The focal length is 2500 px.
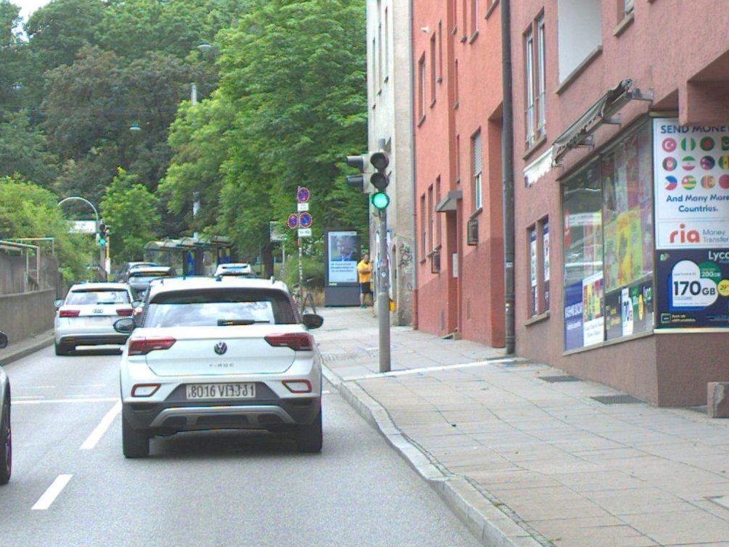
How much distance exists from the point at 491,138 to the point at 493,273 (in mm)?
2406

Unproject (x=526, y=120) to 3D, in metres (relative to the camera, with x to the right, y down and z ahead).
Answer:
(2.61, -2.43, 40.27)

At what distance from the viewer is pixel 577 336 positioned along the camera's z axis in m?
32.6

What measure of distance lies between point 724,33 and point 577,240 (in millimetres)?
10034

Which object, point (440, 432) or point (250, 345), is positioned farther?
point (440, 432)

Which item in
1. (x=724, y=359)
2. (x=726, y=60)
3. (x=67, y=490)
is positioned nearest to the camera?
(x=67, y=490)

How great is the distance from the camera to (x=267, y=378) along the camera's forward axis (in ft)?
68.2

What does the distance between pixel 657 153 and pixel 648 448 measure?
6324mm

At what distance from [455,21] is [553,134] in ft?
50.8

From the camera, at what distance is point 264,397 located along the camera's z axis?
68.2 feet

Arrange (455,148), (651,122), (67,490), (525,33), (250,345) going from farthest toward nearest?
(455,148), (525,33), (651,122), (250,345), (67,490)

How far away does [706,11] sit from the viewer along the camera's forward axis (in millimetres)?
23522

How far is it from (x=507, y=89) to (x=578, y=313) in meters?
8.98

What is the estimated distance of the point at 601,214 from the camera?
1252 inches

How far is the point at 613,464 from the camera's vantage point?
1898cm

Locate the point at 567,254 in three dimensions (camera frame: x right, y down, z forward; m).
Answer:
(2.76, -0.25, 34.10)

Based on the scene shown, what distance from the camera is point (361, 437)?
24567mm

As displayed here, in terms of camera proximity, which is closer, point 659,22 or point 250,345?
point 250,345

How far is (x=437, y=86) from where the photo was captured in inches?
2149

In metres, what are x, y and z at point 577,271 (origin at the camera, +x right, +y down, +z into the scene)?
(2.77, -0.02, 32.58)

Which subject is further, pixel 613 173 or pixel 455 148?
pixel 455 148

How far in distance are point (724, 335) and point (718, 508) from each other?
33.5ft

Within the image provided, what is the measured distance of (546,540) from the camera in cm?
1362
